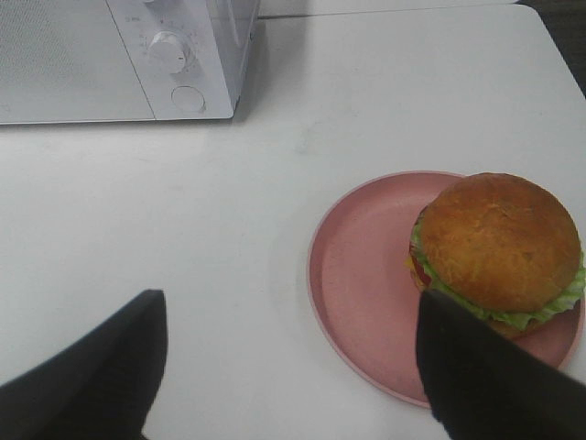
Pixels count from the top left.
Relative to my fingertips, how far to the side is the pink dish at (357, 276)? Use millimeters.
right: 59 millimeters

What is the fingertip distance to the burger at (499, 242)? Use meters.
0.217 meters

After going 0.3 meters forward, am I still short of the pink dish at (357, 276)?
nope

